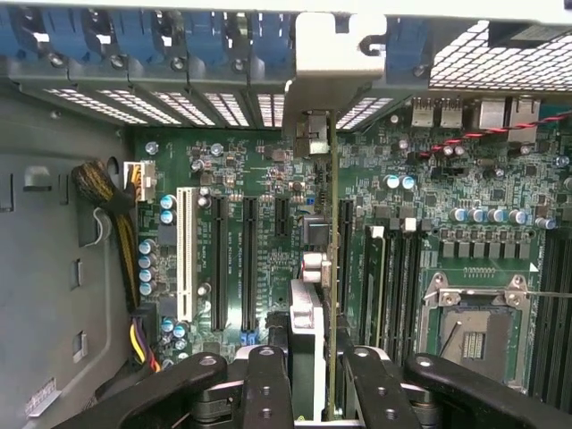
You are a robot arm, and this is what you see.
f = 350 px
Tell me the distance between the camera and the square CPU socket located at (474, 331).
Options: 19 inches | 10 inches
10 inches

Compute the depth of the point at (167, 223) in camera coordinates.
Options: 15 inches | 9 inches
9 inches

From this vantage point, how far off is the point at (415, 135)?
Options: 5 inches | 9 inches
9 inches

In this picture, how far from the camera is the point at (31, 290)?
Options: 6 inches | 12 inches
6 inches

